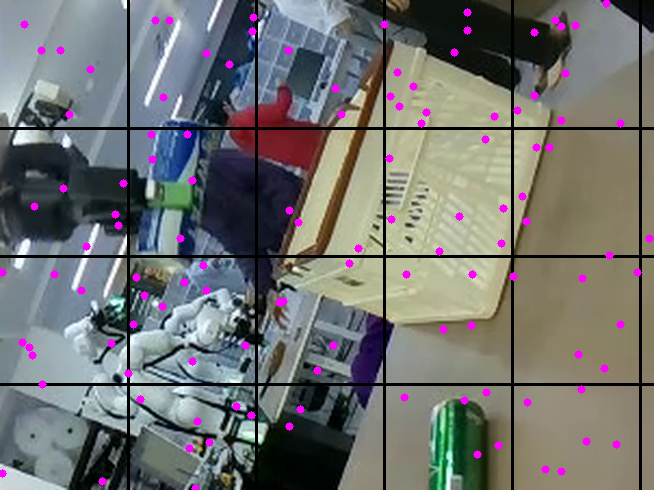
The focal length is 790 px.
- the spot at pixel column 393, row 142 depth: 781 mm
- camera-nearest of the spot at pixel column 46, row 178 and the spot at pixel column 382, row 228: The spot at pixel column 46, row 178
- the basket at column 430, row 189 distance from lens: 783 mm
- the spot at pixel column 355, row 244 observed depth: 762 mm
